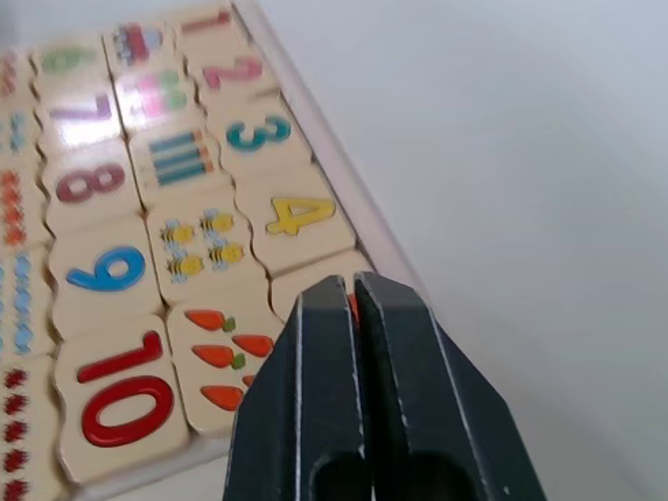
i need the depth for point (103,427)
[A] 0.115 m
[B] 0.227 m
A

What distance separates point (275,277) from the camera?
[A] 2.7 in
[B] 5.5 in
B

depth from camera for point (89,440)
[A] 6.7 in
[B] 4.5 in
B

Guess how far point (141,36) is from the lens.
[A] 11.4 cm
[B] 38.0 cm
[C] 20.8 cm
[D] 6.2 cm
C

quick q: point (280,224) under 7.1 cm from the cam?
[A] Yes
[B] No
B

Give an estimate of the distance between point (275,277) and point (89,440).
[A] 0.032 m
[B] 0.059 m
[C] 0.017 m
B

